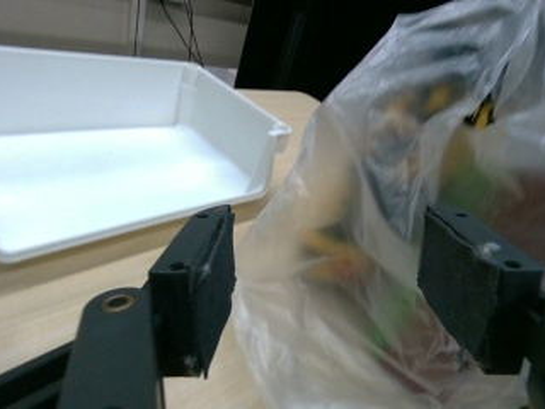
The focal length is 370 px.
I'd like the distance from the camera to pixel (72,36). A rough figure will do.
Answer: ~1.48 meters
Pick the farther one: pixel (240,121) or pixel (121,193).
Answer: pixel (240,121)
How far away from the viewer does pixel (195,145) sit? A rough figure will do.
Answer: ~0.46 meters
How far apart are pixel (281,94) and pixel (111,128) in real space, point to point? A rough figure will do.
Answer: ~0.40 meters
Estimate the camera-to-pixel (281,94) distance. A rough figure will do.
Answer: ~0.76 meters
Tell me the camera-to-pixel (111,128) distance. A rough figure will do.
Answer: ~0.44 meters
